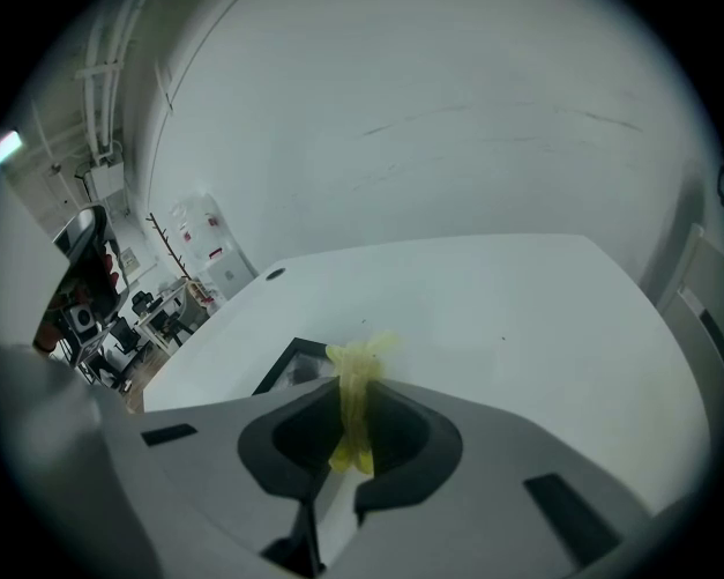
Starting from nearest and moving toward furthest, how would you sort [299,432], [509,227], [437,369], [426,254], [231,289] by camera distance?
[299,432]
[437,369]
[426,254]
[509,227]
[231,289]

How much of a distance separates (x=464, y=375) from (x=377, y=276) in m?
0.211

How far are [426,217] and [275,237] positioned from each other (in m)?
0.786

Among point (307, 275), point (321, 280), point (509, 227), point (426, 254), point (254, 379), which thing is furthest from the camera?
point (509, 227)

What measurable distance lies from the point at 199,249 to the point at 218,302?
43.3 centimetres

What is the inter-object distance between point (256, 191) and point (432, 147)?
0.824 metres

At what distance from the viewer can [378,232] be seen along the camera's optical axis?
0.675 m

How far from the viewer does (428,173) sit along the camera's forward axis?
0.480 metres

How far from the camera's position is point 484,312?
17.7cm

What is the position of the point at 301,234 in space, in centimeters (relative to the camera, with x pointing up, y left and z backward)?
(27.6, 29.8, -82.0)

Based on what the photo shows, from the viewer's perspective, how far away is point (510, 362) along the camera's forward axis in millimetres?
124

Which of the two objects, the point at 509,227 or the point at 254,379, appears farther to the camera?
the point at 509,227

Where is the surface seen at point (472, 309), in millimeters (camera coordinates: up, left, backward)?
(-23, -131, -186)

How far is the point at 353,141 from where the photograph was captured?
1.612 ft

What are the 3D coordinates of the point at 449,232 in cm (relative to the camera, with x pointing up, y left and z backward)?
(20.1, -31.2, -56.7)

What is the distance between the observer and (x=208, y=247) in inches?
37.02

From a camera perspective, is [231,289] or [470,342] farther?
[231,289]

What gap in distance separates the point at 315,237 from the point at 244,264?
2.355 ft

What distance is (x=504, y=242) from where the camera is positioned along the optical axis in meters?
0.276

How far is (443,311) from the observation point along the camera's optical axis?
198mm

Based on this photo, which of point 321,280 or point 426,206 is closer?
point 321,280

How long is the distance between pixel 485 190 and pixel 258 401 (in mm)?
678

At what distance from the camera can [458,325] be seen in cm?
17.6
